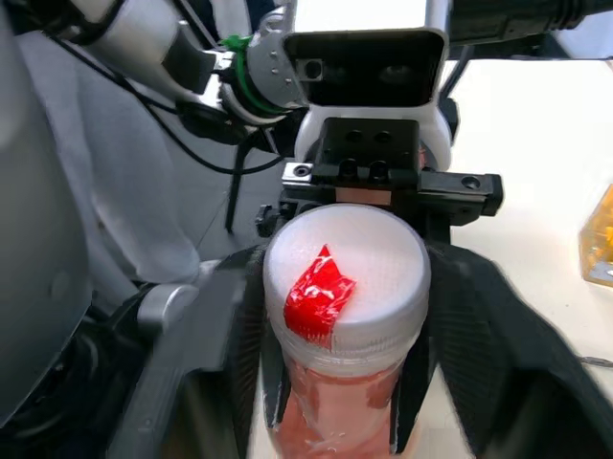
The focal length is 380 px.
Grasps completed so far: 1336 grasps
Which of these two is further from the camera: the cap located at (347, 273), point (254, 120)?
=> point (254, 120)
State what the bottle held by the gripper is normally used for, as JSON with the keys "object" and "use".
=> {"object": "bottle", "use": "holding liquids"}
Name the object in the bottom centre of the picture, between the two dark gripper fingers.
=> A capped bottle
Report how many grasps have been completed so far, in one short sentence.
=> So far, 1336 grasps have been completed.
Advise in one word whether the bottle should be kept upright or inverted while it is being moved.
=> Upright
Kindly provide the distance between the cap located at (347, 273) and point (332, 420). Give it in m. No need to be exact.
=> 0.04 meters
